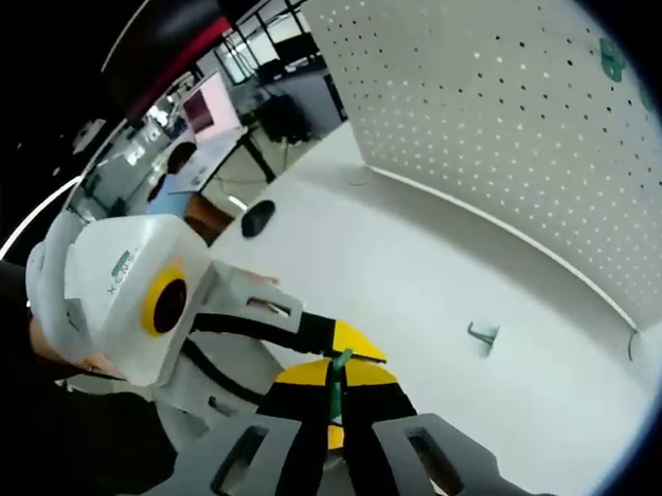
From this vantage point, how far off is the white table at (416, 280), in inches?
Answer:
About 11.8 inches
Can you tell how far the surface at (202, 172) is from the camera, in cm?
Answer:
About 57.2 centimetres
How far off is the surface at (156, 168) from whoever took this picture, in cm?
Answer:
About 308.2 centimetres
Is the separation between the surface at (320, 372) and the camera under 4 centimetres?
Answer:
Nope
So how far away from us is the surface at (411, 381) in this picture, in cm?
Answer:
About 23.0 centimetres
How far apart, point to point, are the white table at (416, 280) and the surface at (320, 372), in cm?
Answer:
About 24.8 centimetres
